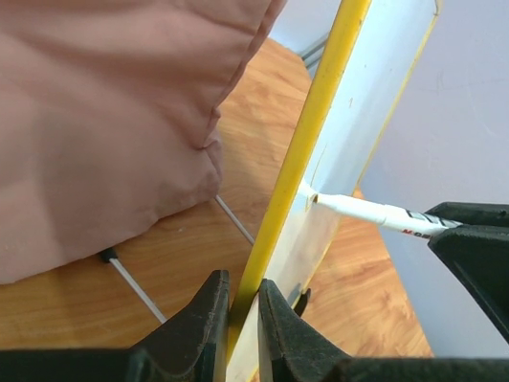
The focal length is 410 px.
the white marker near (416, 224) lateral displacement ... Right by 7 cm
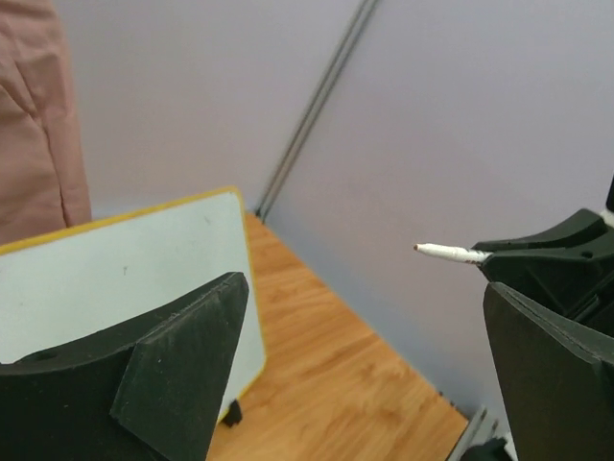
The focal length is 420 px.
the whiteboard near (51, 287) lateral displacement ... Left by 24 cm
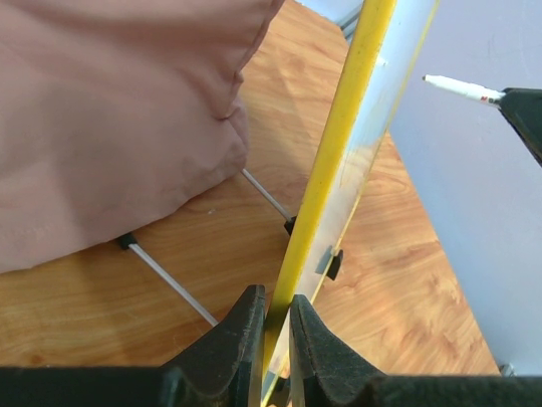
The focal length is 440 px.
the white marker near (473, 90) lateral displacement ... Right by 12 cm
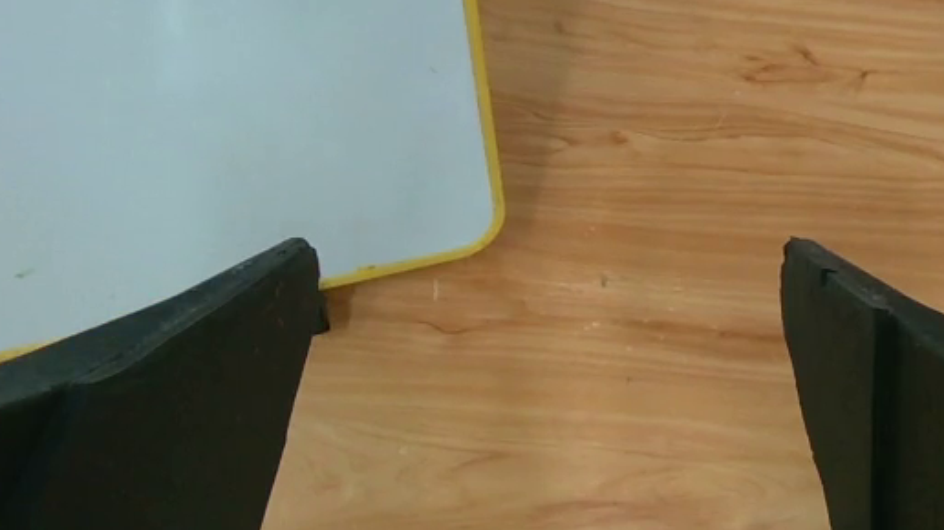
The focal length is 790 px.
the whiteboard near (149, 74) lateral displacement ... Left by 17 cm
